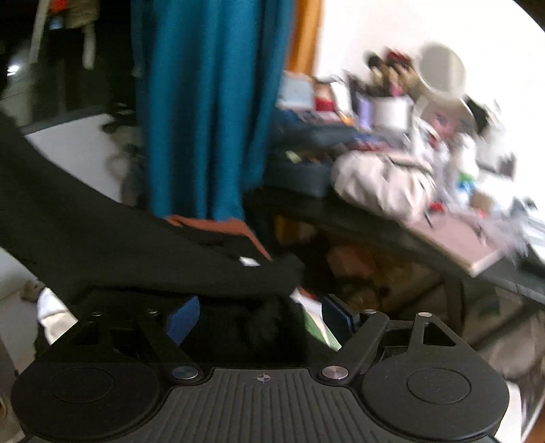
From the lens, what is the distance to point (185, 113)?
39.0cm

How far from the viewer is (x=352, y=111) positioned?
652 millimetres

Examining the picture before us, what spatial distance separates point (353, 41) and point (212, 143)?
69.4 cm

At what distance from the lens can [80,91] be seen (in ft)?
3.998

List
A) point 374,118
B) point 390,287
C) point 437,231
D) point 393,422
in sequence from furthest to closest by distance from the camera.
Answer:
point 390,287 → point 374,118 → point 437,231 → point 393,422

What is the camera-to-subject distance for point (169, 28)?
11.46 inches

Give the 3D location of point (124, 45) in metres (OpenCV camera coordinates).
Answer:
(-0.973, -1.399, 1.272)

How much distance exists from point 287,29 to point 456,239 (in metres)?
0.500

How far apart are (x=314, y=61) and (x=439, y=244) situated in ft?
1.940

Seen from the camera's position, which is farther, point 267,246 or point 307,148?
point 267,246

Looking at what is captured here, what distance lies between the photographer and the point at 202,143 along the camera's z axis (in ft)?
1.369

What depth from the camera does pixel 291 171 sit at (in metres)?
0.520

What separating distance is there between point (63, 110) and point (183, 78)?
5.087ft

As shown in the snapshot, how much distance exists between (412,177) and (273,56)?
0.336 m

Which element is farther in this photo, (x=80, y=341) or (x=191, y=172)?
(x=191, y=172)

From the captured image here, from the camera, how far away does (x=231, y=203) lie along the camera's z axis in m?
0.504

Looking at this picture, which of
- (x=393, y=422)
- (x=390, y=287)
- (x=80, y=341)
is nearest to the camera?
(x=393, y=422)

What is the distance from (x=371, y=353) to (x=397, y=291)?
898mm

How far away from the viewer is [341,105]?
65.0cm

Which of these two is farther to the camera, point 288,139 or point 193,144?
point 288,139

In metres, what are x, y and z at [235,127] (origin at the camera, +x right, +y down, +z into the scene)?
(-0.040, -0.195, 0.424)

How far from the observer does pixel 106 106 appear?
4.396ft

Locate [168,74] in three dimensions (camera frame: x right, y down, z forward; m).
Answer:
(-0.149, -0.274, 0.346)
